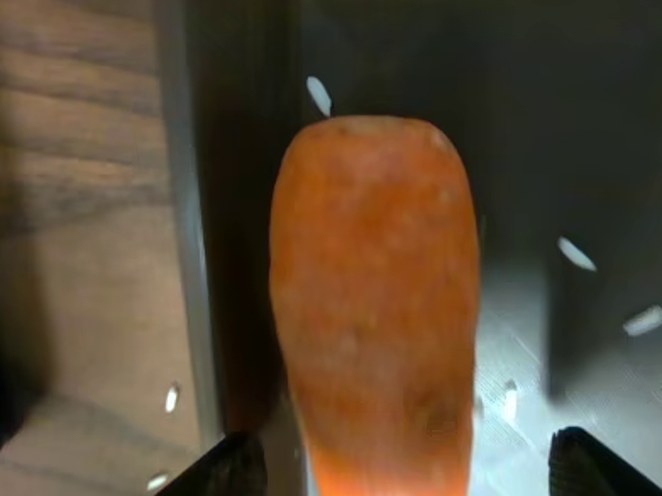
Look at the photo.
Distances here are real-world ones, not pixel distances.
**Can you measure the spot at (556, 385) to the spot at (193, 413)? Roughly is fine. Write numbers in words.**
Seventy-five millimetres

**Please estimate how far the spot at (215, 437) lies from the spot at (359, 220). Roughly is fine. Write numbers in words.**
Seventy-three millimetres

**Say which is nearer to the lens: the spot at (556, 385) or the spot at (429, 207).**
The spot at (429, 207)

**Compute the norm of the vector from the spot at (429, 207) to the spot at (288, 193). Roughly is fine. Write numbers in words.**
Eighteen millimetres

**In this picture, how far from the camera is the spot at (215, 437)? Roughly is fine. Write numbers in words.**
One hundred nineteen millimetres

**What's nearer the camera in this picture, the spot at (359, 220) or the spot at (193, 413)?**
The spot at (359, 220)

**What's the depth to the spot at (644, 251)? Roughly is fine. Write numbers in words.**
Eighty-four millimetres

